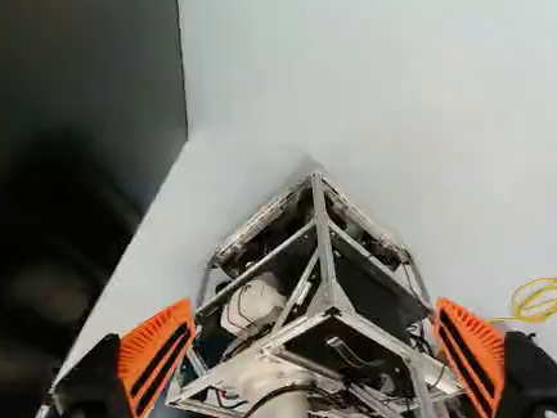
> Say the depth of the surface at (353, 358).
631 mm
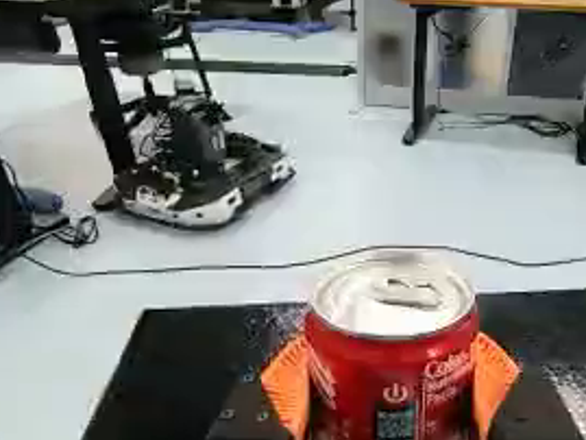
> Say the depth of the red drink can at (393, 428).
154 mm
